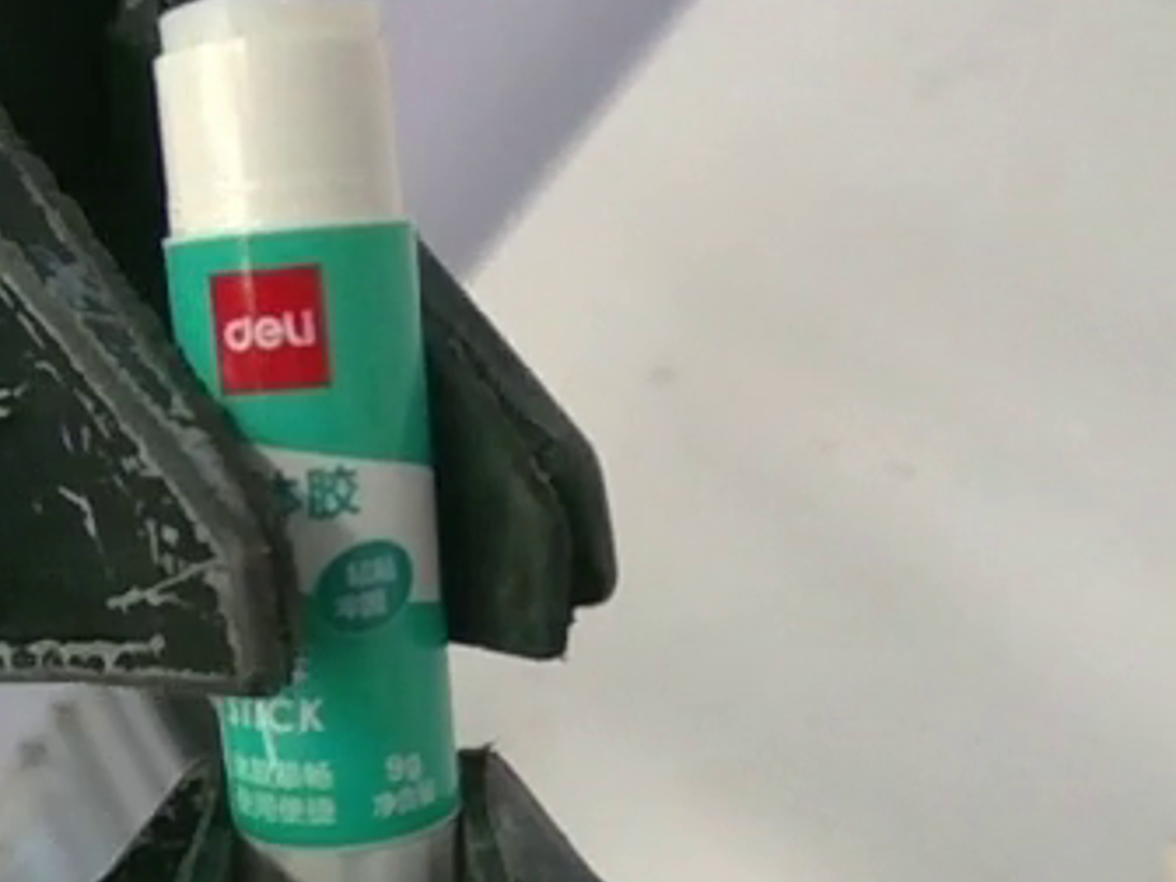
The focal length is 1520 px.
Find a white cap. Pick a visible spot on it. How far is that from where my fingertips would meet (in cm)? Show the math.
Where the fingertips would meet: pixel (352, 786), depth ≈ 14.9 cm
White cap: pixel (274, 92), depth ≈ 10.9 cm
Forward = object depth − fingertip depth = 10.9 − 14.9 = -4.0 cm
Right of the fingertips ≈ -0.5 cm
Down from the fingertips ≈ -5.5 cm
Total distance = √(forward² + right² + down²) = √((-4.0)² + (-0.5)² + (-5.5)²) = 6.8 cm
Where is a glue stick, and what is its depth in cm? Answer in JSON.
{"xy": [295, 320], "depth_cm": 11.1}
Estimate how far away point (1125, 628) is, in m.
0.467
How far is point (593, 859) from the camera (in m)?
0.566
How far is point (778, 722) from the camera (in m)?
0.536
